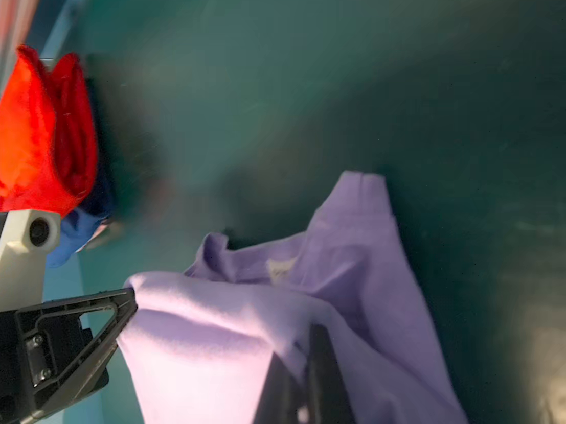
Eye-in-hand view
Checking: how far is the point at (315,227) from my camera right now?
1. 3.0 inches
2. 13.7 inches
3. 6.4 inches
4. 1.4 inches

3

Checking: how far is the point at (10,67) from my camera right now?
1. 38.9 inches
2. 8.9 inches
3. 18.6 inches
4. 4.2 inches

3

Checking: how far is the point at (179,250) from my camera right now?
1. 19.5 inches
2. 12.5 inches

2

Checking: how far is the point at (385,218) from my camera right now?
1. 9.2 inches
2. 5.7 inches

2

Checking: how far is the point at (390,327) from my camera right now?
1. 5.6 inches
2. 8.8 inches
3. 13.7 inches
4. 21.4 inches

1

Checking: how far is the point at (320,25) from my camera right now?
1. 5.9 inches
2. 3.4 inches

1

